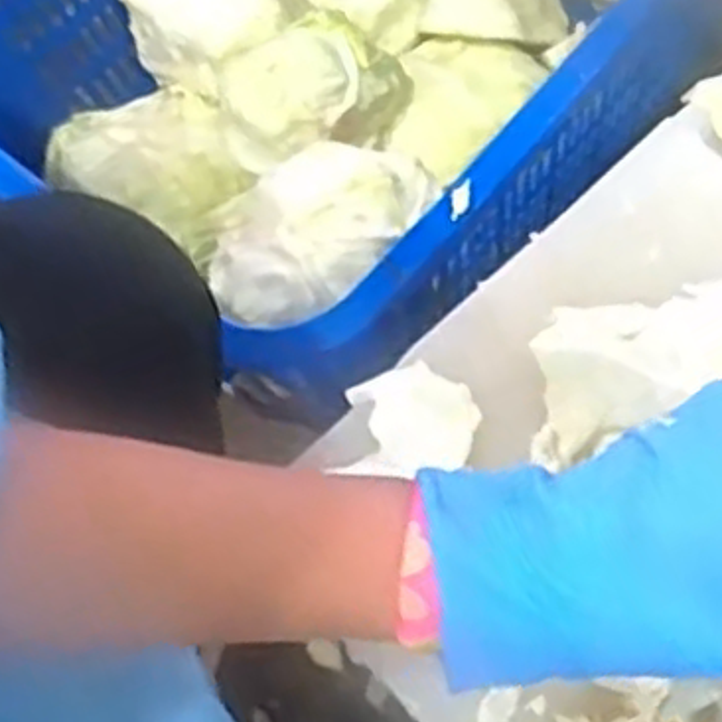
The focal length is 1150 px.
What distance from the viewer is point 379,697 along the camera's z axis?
32.16 inches

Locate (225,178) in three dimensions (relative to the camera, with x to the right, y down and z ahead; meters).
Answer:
(-0.098, -0.136, 0.866)

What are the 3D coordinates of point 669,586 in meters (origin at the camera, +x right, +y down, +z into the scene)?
(0.080, 0.058, 0.294)

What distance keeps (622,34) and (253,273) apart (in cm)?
26.0

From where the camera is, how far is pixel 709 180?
580 millimetres

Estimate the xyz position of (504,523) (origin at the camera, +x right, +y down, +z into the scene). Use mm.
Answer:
(39, 44, 315)

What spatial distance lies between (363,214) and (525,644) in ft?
1.340

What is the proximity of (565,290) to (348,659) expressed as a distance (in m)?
0.372

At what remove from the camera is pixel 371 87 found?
83.5 cm

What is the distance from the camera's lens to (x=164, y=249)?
470 mm

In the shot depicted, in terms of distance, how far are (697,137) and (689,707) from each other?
290mm

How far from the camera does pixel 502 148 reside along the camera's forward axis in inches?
24.52

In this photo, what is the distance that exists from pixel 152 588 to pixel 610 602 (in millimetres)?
124

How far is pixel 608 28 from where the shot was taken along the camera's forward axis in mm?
640

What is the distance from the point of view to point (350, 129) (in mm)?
844

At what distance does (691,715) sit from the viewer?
0.477m

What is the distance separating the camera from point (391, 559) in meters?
0.316
